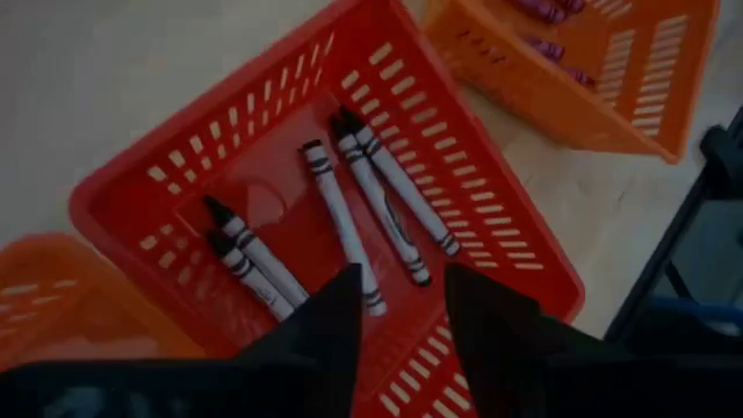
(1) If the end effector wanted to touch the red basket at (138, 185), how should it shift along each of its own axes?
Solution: left 77 mm, up 27 mm, forward 5 mm
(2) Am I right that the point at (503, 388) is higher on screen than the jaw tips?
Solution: nope
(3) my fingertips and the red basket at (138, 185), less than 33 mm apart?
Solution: nope
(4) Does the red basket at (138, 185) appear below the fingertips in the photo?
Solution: nope
